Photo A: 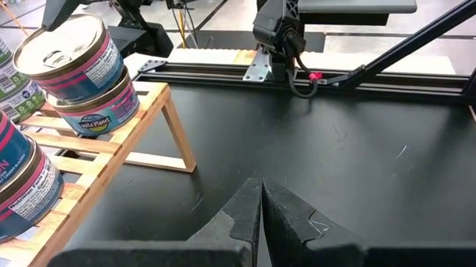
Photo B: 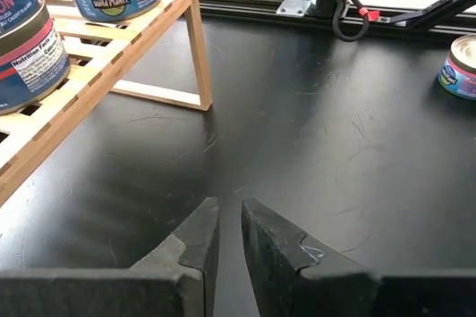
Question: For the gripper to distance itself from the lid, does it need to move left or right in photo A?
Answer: right

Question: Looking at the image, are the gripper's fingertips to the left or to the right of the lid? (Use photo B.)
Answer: left

